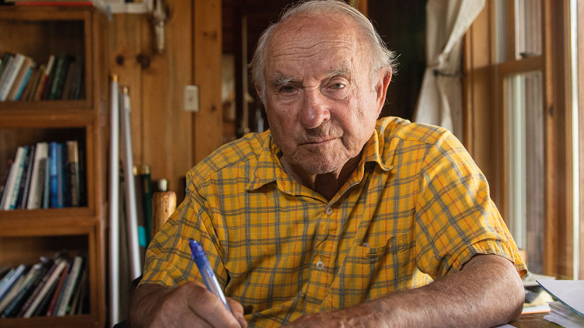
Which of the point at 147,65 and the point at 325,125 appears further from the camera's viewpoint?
the point at 147,65

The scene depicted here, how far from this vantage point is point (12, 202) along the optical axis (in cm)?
227

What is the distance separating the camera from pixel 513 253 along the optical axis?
104cm

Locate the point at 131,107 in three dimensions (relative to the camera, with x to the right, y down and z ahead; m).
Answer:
(-0.75, -0.26, 2.68)

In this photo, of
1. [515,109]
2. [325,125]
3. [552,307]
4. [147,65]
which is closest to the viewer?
[552,307]

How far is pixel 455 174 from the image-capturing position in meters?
1.15

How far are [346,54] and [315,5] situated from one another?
139 mm

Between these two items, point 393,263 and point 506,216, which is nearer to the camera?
point 393,263

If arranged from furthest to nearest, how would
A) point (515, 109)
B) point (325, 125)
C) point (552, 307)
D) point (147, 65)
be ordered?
point (147, 65) → point (515, 109) → point (325, 125) → point (552, 307)

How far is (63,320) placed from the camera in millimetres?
2276

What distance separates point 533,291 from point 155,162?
176cm

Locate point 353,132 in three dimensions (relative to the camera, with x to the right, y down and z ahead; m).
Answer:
(0.12, -0.06, 1.19)

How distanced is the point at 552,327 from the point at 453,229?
25 cm

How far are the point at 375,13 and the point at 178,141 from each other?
1059mm

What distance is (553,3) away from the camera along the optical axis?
5.90 feet

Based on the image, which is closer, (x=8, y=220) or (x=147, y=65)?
(x=8, y=220)

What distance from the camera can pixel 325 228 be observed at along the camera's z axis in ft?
4.00

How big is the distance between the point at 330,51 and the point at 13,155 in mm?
1677

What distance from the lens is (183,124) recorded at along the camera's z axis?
2.72m

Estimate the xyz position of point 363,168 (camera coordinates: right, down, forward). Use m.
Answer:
(0.15, 0.01, 1.22)

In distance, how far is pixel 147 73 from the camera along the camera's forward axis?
268 centimetres

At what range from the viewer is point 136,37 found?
8.71 feet

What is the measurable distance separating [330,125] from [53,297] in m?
1.68
